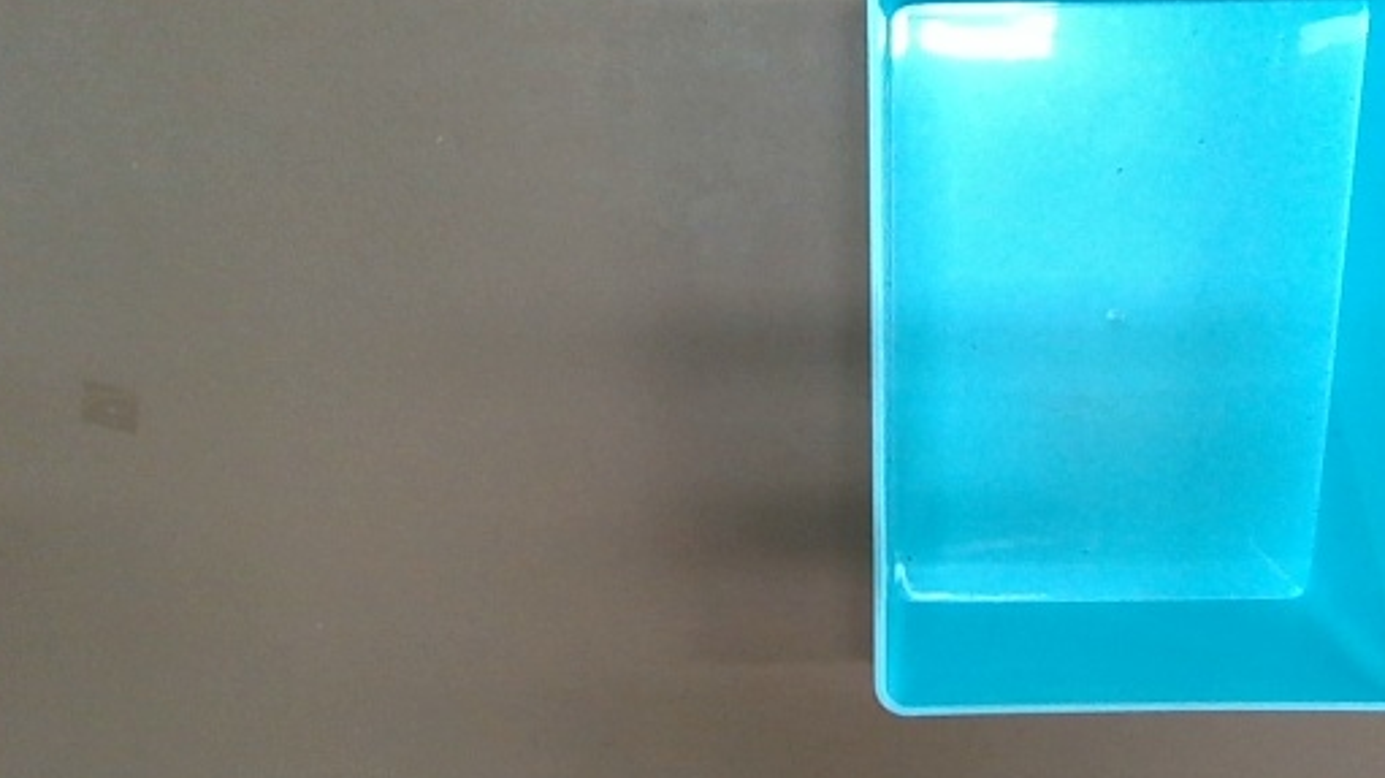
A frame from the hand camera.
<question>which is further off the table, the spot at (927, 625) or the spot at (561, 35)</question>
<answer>The spot at (927, 625)</answer>
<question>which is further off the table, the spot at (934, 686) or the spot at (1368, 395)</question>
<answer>The spot at (934, 686)</answer>
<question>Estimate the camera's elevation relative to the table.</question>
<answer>About 20.5 in</answer>
